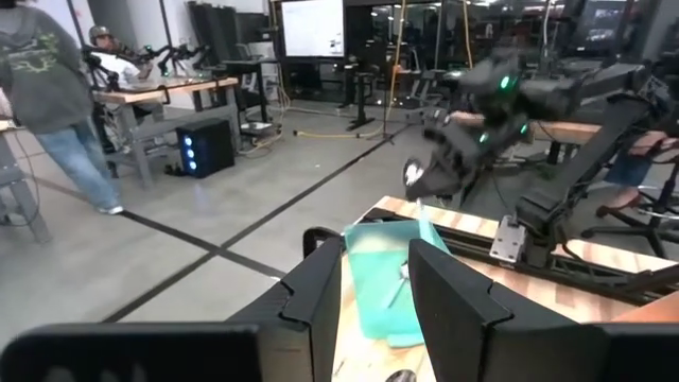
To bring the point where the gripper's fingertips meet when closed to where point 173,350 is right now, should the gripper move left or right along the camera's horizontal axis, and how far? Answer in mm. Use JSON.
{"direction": "left", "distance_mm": 28}

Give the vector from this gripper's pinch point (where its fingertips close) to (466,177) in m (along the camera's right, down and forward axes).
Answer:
(0.168, -0.043, 0.386)

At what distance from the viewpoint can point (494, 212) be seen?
2.24 meters

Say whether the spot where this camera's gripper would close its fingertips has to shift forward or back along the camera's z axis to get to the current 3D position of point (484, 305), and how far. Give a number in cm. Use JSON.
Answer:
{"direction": "back", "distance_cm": 4.5}

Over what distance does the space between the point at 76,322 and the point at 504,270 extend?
200.5 cm

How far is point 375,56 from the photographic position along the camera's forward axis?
13.422ft

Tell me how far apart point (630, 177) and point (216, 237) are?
2.58 meters

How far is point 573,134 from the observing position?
57.22 inches

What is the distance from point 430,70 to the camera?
4.12m

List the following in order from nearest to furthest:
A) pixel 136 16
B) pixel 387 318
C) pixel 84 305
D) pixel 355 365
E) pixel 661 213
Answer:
pixel 355 365 < pixel 387 318 < pixel 84 305 < pixel 661 213 < pixel 136 16

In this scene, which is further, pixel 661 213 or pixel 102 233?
pixel 102 233

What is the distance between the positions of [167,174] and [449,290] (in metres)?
3.80

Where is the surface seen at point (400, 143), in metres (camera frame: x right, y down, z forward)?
(0.677, -0.595, 4.058)

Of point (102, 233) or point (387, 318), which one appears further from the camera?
point (102, 233)

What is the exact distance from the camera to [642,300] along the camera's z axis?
57.3 centimetres

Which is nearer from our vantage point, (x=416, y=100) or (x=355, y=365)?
(x=355, y=365)

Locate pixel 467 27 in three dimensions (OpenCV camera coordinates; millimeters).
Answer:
(1475, -1985, 4053)

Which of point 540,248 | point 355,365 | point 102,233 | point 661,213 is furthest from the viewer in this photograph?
point 102,233

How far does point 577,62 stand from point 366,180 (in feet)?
6.40

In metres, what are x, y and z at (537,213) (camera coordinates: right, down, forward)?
(0.347, 0.035, 0.611)

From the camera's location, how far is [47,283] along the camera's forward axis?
1.97 meters

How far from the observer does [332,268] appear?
83 millimetres

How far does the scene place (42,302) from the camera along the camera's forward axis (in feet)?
5.98

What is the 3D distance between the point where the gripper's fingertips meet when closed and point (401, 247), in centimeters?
65.0

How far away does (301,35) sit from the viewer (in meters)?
5.11

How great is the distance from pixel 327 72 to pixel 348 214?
346.1 centimetres

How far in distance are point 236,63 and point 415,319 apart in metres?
3.86
